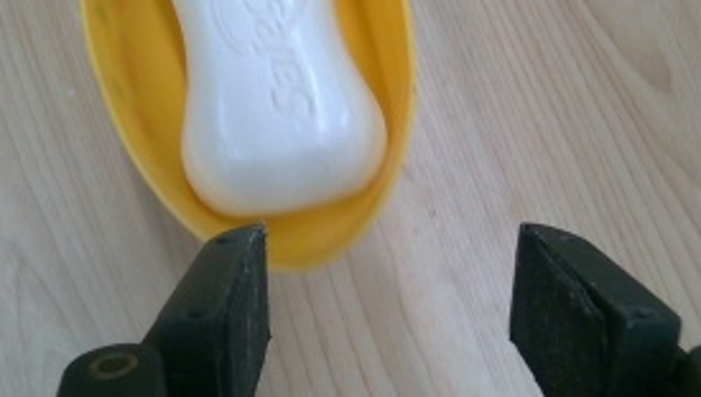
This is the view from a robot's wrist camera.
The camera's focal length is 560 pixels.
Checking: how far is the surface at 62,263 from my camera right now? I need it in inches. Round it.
About 7 inches from the camera.
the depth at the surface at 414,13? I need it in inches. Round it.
Roughly 8 inches.
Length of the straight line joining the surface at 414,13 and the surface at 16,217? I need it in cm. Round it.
Roughly 15 centimeters in a straight line.
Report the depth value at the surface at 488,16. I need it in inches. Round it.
Estimated at 8 inches.
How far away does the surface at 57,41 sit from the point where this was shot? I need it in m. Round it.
That's 0.19 meters.
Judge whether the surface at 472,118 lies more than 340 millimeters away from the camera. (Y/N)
N
